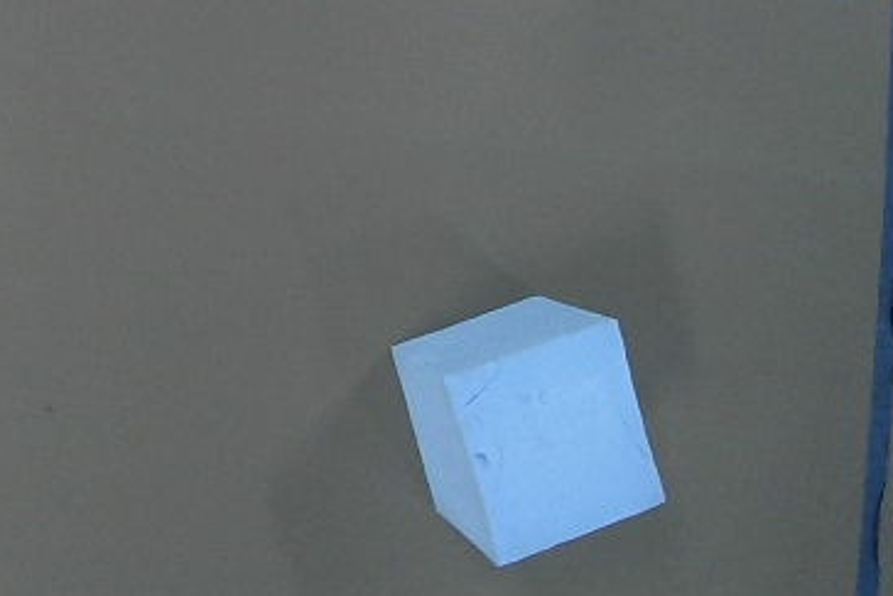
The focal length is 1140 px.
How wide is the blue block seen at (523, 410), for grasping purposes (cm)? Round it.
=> 7
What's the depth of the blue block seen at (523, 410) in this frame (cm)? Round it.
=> 35
